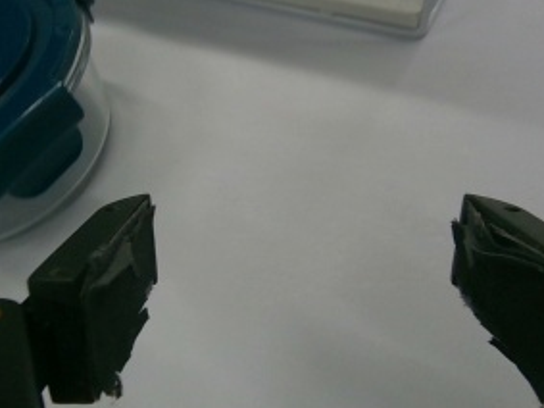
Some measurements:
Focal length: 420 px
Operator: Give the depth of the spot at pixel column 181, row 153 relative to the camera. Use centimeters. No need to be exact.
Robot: 22 cm
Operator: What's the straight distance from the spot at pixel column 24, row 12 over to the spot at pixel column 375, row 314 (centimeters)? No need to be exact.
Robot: 20 cm
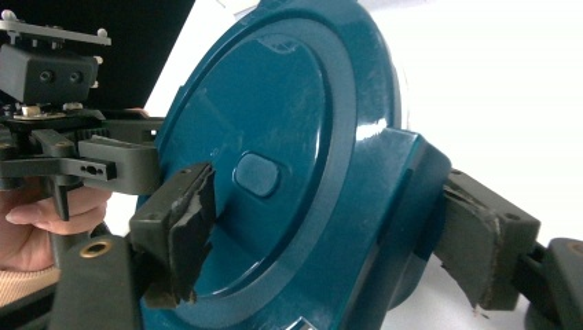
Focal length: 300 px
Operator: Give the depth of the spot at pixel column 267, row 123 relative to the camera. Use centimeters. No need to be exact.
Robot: 10 cm
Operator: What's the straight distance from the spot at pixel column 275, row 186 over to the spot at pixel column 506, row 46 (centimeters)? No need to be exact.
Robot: 12 cm
